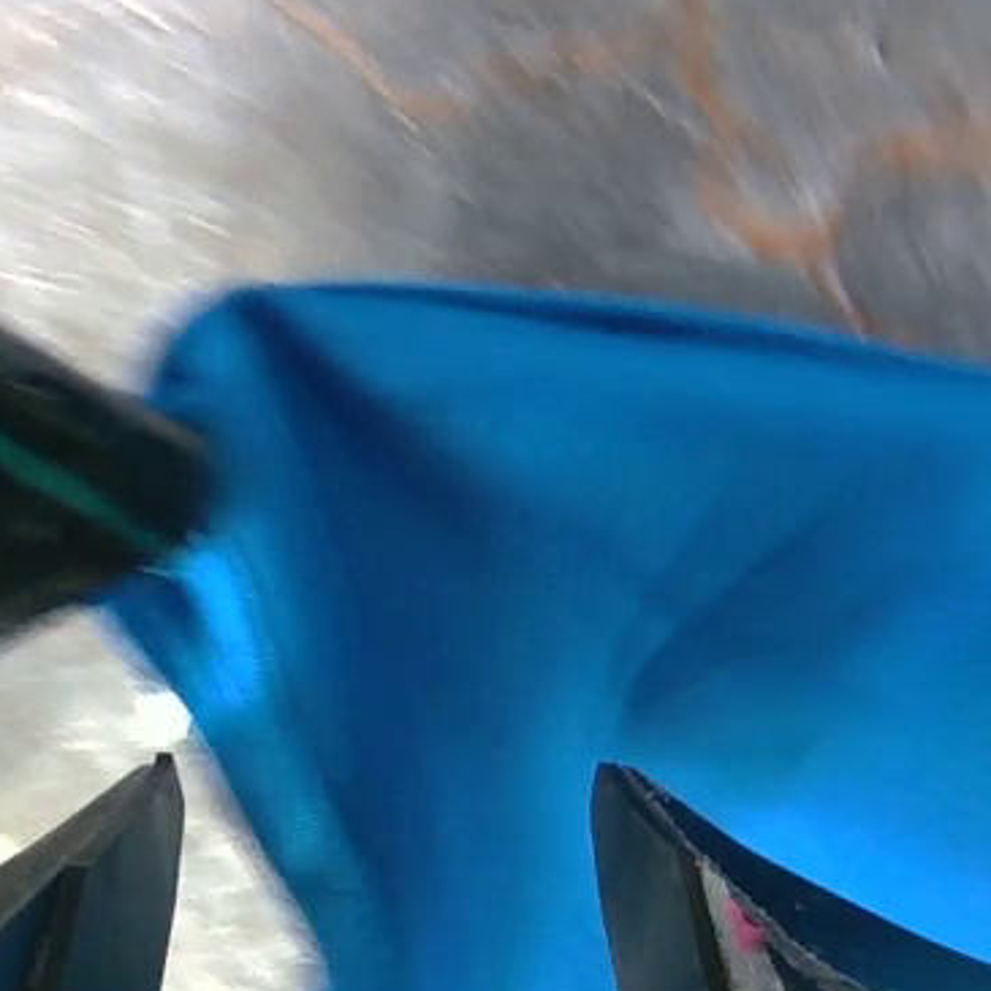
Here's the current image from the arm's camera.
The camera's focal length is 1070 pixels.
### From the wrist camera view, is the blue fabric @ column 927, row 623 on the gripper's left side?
Nope.

